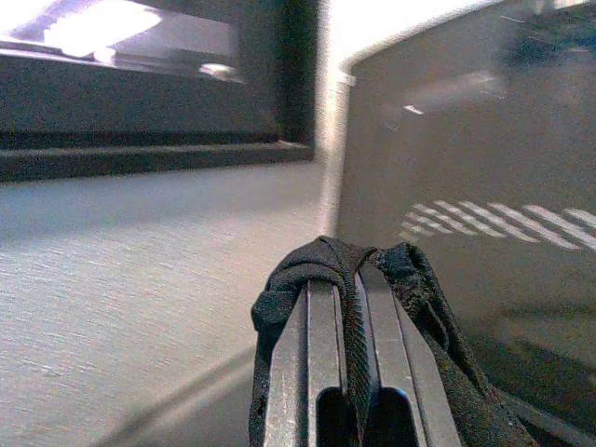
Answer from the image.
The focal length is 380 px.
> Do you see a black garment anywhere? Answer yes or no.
Yes
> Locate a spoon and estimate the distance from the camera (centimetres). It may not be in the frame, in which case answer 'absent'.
absent
